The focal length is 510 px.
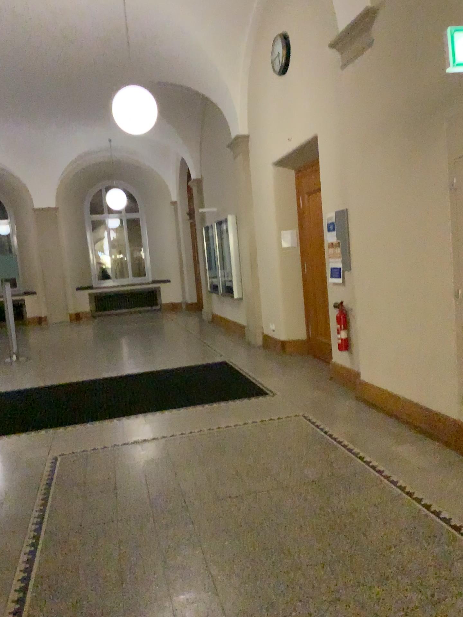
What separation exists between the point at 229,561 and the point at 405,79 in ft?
10.9

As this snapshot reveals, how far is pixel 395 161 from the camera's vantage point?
12.8 ft

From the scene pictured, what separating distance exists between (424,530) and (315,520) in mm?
538

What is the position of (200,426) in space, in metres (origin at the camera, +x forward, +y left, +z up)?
(4.42, 0.26, -1.08)

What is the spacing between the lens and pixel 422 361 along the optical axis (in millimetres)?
3836

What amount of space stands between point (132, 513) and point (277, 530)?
2.83ft

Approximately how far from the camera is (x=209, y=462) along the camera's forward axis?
361 cm

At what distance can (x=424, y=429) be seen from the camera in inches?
150

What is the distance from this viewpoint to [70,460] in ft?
12.5

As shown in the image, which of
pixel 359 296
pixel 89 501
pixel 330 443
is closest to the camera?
pixel 89 501

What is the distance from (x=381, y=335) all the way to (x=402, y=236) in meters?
0.93

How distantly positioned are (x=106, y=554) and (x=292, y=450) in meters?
1.58

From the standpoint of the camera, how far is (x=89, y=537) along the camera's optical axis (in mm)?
2734

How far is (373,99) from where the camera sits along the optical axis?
13.4 feet

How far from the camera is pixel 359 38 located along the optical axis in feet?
13.8

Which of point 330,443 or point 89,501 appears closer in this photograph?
point 89,501

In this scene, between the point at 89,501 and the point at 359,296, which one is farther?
the point at 359,296

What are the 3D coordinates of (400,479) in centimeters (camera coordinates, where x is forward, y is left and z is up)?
(312, -103, -108)

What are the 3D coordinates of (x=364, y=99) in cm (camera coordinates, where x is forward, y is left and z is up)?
(424, -110, 168)

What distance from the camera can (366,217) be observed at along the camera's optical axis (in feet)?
14.6

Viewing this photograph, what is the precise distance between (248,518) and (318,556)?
0.51m

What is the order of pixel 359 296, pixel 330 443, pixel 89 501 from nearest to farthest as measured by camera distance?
pixel 89 501
pixel 330 443
pixel 359 296
